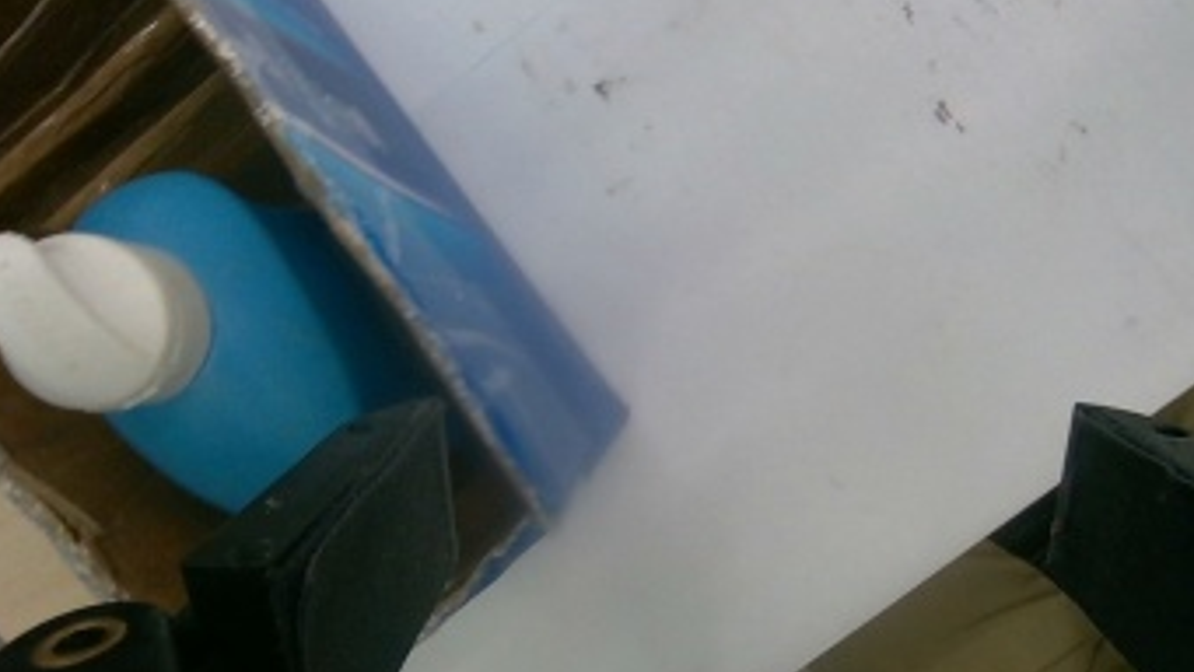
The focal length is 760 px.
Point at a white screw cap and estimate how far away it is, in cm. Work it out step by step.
Location: (85, 302)
Endpoints: (84, 236), (84, 407)
Size in the image = 407 - 236 = 171 px
True size ~ 3.1 cm
Distance from the camera = focal length * true size / size in the image = 760 * 3.1 / 171 = 13.8 cm
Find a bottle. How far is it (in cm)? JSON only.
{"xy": [187, 320], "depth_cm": 14.6}
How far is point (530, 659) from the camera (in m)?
0.345
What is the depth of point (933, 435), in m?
0.335
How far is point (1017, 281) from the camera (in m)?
0.329
